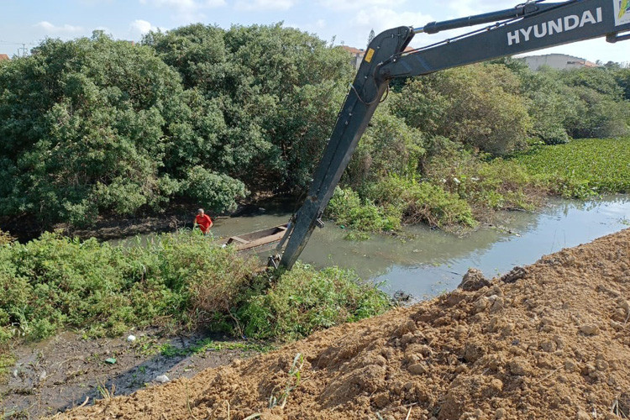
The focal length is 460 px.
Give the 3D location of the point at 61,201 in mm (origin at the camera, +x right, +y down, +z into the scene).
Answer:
(-6169, -215, 11117)

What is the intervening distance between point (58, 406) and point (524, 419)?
192 inches

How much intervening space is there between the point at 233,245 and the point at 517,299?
507cm

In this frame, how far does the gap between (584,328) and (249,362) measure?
3.37m

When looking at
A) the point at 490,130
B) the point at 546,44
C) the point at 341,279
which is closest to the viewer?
the point at 546,44

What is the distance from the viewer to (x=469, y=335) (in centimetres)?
416

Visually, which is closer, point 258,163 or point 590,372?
point 590,372

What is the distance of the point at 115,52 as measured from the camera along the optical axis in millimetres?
12562

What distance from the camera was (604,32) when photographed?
481cm

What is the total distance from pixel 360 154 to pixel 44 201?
9.46 metres

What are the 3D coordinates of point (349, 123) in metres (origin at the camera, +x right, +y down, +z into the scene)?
(0.51, -1.26, 6.62)

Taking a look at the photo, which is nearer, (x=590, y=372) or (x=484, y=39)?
(x=590, y=372)

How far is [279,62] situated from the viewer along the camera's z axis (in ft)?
52.4

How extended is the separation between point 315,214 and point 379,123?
10.1m

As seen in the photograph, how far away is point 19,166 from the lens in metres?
11.4

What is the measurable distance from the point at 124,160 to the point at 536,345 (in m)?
10.9

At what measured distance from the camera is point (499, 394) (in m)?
3.47

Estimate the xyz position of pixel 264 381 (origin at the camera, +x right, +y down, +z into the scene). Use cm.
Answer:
(-49, 167, 443)

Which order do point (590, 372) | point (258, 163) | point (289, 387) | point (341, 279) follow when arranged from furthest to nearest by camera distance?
point (258, 163), point (341, 279), point (289, 387), point (590, 372)

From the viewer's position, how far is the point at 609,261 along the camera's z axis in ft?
17.3

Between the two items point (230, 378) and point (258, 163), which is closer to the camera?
point (230, 378)

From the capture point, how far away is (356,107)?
21.4ft

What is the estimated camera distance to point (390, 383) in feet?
12.6
